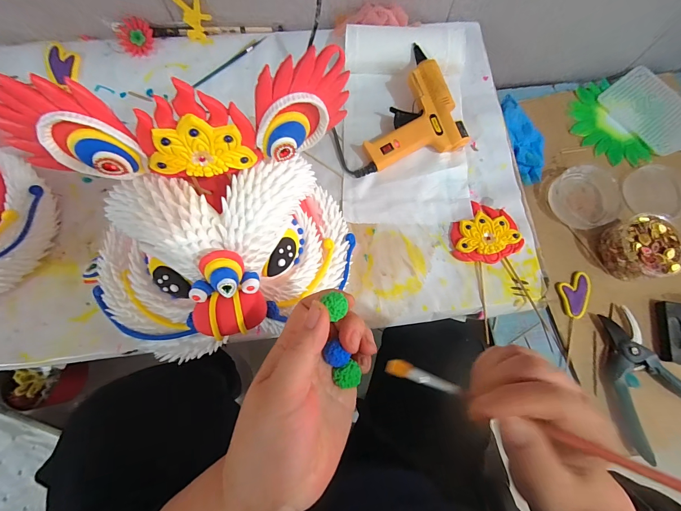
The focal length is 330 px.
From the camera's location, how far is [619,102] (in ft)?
1.940

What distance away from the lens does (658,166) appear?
550 mm

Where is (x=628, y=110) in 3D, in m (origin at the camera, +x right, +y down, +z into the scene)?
(0.535, -0.270, 0.591)

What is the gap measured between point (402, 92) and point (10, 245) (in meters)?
0.475

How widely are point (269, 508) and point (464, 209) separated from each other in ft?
1.119

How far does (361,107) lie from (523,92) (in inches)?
15.79

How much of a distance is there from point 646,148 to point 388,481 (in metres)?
0.698

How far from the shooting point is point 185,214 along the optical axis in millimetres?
234

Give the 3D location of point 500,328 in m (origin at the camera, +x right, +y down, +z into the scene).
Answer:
(0.250, 0.114, 0.510)

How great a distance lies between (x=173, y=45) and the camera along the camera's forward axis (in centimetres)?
46.1

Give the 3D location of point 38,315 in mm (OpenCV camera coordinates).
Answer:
(-343, 67, 375)

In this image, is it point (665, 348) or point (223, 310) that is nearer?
point (223, 310)

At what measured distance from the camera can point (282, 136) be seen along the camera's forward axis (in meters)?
0.235

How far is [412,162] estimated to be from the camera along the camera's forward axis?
40.6 cm

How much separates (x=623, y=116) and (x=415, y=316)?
590 mm

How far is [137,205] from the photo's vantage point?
0.767 feet

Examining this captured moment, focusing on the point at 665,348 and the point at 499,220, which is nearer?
the point at 499,220

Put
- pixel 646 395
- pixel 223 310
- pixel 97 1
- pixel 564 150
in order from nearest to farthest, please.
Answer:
pixel 223 310 < pixel 97 1 < pixel 646 395 < pixel 564 150

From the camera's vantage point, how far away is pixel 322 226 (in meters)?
0.343

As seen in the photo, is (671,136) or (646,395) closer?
(646,395)

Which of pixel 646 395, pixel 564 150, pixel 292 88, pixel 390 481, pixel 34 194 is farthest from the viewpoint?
pixel 564 150

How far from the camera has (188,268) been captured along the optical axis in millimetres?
245

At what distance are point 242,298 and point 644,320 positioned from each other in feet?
2.010
